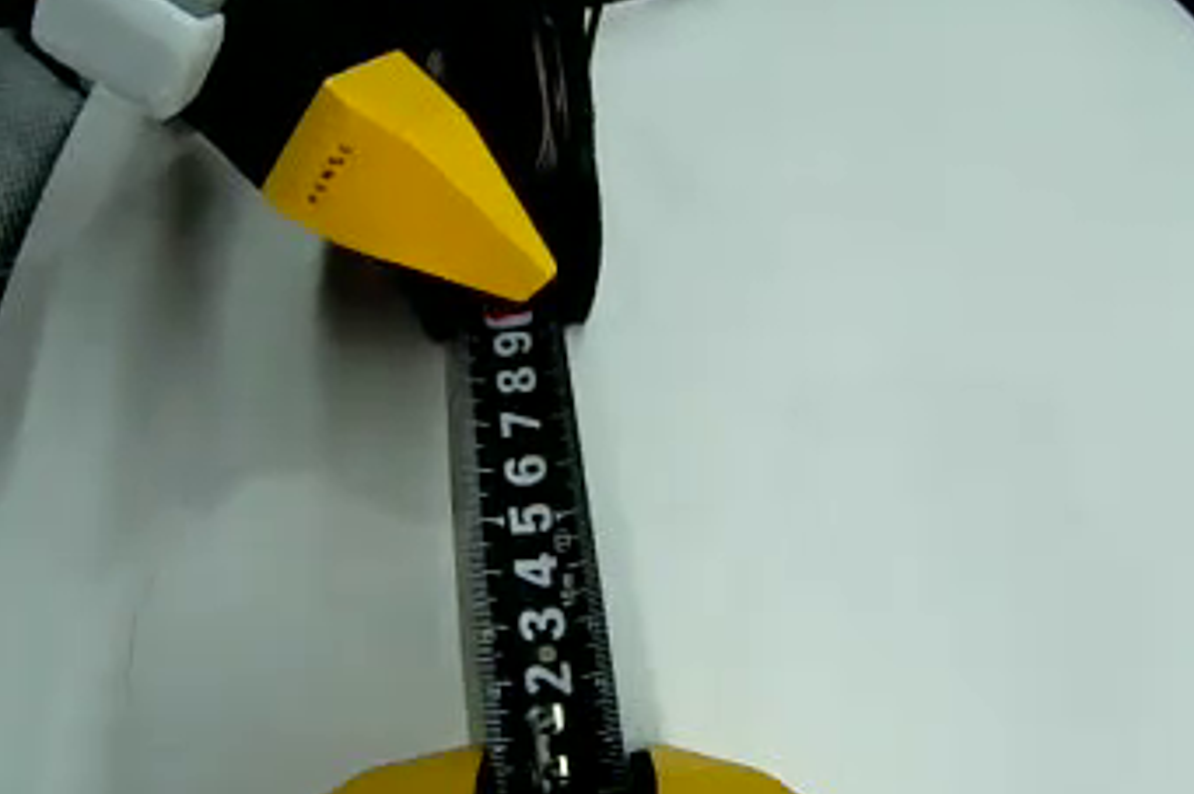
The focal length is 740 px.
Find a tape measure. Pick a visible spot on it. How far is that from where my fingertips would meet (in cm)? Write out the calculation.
Where the fingertips would meet: pixel (586, 723), depth ≈ 12.5 cm
Tape measure: pixel (537, 645), depth ≈ 11.3 cm
Ahead = object depth - fingertip depth = 11.3 - 12.5 = -1.2 cm
Right of the fingertips ≈ -0.8 cm
Down from the fingertips ≈ -2.0 cm
Total distance = √(ahead² + right² + down²) = √((-1.2)² + (-0.8)² + (-2.0)²) = 2.5 cm
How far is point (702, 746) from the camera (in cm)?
12.7
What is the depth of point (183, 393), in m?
0.171
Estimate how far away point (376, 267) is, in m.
0.185
